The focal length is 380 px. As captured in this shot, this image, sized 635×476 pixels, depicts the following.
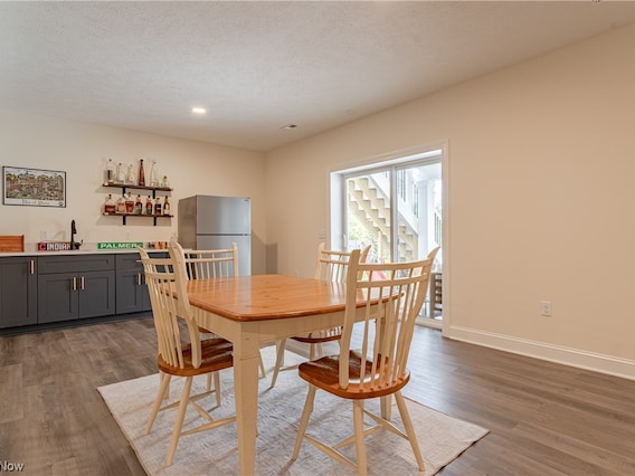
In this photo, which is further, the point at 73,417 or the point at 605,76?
the point at 605,76

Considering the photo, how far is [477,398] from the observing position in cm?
229

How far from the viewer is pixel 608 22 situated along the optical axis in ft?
8.49

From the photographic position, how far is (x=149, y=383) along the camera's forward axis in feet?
8.38

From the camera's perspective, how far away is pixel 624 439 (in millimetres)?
1812

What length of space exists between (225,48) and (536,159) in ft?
8.74

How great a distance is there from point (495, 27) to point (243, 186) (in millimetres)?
4436

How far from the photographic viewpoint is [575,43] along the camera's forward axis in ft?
9.34

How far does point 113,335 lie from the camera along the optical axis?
383cm

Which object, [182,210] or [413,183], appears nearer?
[413,183]

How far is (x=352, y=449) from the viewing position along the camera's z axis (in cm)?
174

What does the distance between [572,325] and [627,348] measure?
35 centimetres

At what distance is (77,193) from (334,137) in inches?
132

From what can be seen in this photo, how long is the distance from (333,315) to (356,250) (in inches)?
15.4

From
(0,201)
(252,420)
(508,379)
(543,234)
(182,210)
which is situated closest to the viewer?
(252,420)

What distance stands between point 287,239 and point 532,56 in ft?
13.2

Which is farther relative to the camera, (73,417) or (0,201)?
(0,201)

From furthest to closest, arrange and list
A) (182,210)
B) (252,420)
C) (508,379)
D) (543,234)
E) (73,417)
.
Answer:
1. (182,210)
2. (543,234)
3. (508,379)
4. (73,417)
5. (252,420)

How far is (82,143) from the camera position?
4749 millimetres

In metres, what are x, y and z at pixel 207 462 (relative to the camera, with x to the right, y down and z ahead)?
(-0.49, 0.99, 1.67)

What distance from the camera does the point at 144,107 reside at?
4.21 meters

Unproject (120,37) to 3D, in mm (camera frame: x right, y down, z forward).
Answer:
(-1432, -1458, 2747)

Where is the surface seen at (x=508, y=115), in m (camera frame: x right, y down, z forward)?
(1.68, -1.08, 3.28)
